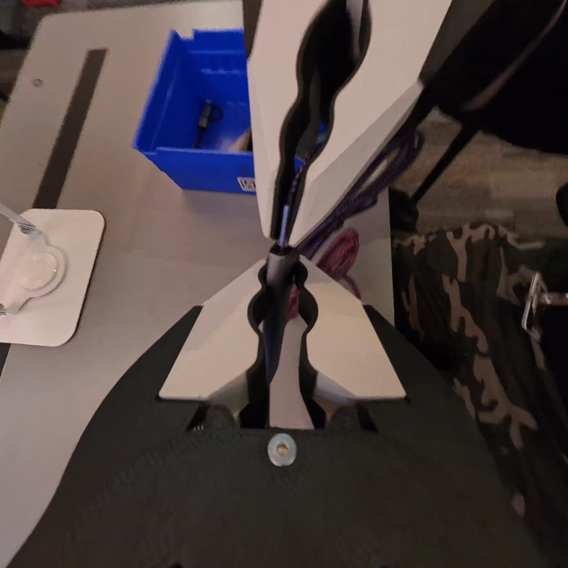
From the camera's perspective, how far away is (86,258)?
1.279ft

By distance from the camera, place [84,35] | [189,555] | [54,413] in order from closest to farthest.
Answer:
[189,555] < [54,413] < [84,35]

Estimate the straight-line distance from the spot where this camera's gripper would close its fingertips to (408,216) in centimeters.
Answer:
57.0

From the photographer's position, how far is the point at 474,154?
45.73 inches

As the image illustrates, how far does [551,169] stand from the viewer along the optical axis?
111.3 cm

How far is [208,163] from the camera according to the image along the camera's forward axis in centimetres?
32.0

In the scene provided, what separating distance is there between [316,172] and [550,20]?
7.01 inches

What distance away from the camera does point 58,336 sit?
361 millimetres

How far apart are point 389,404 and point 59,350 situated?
477mm

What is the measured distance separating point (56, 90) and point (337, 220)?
0.705 metres

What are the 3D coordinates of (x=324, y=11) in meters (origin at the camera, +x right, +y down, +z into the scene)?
(0.014, -0.092, 0.081)

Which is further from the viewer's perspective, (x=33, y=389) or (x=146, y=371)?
(x=33, y=389)

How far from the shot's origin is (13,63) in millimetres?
1595

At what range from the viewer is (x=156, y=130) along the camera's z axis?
342mm

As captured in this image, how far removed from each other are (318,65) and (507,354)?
414 mm

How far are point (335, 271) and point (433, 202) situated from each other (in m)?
1.191

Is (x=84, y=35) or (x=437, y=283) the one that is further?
(x=84, y=35)

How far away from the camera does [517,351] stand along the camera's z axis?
0.322m

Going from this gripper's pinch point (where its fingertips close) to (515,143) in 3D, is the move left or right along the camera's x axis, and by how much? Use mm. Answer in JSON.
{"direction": "right", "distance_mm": 220}

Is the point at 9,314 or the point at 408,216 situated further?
the point at 408,216

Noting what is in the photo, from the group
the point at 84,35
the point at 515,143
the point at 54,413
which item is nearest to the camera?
the point at 515,143

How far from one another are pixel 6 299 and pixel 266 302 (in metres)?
0.512

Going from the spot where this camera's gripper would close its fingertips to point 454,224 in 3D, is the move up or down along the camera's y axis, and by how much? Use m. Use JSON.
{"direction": "up", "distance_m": 0.259}

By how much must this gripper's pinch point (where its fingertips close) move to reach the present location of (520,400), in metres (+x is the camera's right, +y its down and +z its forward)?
(0.303, 0.165, 0.154)

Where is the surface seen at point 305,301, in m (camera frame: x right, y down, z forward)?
(0.009, 0.008, 0.102)

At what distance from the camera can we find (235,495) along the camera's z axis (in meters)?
0.043

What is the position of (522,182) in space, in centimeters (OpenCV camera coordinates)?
(111.0, -47.1, 111.0)
